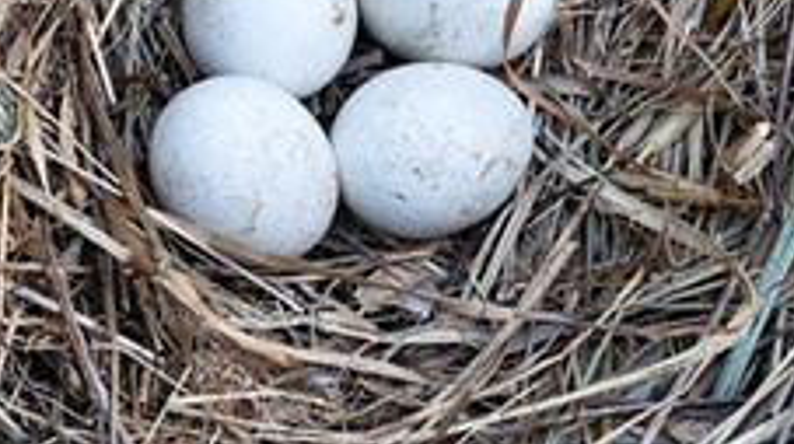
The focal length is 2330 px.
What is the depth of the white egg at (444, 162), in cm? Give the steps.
Opposite edges: (330, 145), (535, 145)
Real size ≈ 4.7 cm
Apparent size = 535 - 330 = 205 px
Distance from the camera = focal length * real size / apparent size = 2330 * 4.7 / 205 = 53.4 cm
